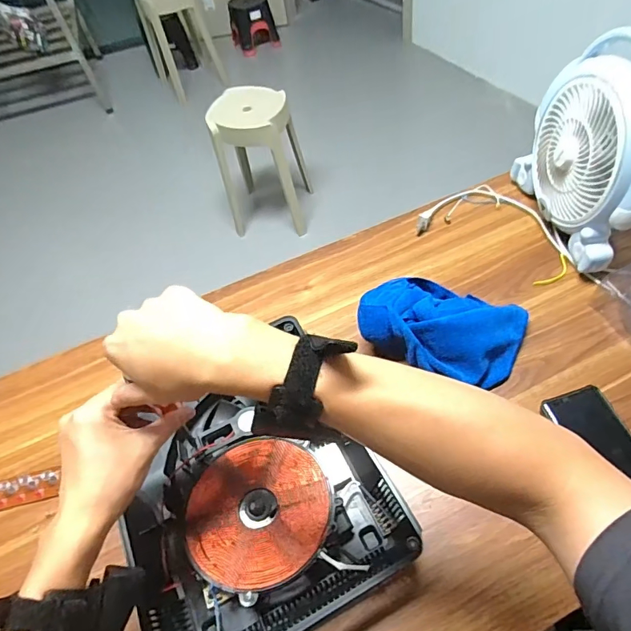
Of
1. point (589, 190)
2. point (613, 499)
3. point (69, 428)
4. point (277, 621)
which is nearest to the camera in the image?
point (613, 499)

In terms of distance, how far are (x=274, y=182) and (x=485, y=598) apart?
189.1cm

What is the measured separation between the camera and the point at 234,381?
0.989 ft

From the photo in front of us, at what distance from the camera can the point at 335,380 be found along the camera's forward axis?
29.5 cm

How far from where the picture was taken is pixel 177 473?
519 millimetres

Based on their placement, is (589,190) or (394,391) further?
(589,190)

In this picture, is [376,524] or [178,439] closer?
[376,524]

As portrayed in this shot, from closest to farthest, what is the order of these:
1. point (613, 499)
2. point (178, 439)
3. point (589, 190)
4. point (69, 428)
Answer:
point (613, 499) < point (69, 428) < point (178, 439) < point (589, 190)

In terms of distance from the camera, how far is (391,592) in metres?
0.440

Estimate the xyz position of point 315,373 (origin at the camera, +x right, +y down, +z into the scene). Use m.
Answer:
(0.001, 0.039, 0.297)

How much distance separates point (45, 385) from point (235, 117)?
1.222 m

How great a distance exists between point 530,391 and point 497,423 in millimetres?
327

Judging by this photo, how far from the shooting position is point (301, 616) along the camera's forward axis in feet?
1.425

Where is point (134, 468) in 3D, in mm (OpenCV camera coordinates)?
(-148, 129, 388)

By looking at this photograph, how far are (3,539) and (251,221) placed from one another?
1577 millimetres

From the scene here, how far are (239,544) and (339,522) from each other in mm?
103

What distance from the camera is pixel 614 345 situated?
22.72 inches

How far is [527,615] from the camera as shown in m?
0.397

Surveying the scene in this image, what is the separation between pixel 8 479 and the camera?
1.951ft

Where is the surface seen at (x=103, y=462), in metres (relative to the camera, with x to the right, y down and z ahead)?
(-0.168, 0.121, 0.378)

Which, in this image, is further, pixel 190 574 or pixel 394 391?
pixel 190 574

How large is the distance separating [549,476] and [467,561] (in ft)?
0.822

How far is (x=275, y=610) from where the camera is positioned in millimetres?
437
